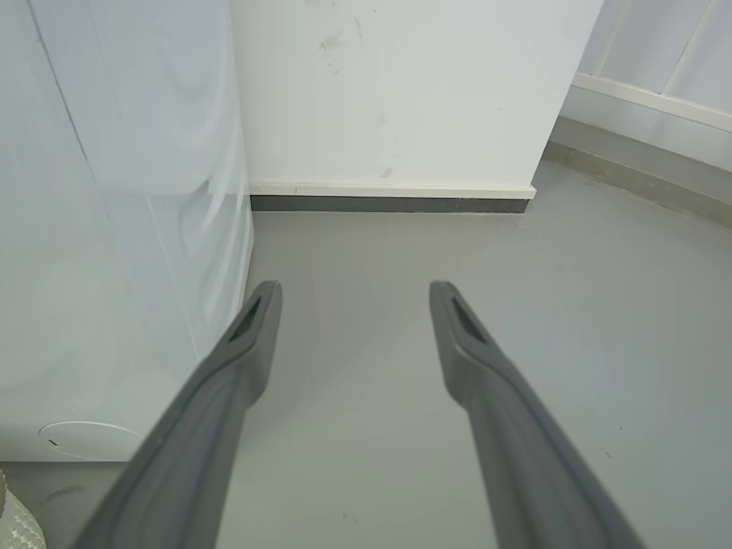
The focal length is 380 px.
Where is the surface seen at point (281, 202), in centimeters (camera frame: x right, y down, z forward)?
(-20.8, -17.9, 92.2)

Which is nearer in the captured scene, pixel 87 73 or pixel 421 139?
pixel 87 73

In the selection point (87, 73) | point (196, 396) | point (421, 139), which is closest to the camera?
point (196, 396)

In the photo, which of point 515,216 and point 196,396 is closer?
point 196,396

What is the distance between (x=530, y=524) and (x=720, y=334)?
971mm

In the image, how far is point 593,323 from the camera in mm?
743

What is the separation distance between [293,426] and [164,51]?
470 millimetres

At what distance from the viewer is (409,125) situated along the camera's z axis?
0.84m

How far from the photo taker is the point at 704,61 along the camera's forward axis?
3.730ft

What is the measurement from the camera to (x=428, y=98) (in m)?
0.80

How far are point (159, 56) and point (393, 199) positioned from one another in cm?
69.0

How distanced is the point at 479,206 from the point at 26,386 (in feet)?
3.09

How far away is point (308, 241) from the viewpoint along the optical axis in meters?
0.86

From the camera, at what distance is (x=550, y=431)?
0.07m

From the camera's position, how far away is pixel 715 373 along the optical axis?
678mm

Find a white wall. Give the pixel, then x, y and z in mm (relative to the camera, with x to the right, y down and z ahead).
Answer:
(397,91), at (66, -385, 787)

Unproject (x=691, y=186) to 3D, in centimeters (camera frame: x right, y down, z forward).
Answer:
(98.4, -26.7, 114.9)

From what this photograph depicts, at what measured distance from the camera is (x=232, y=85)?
619 millimetres
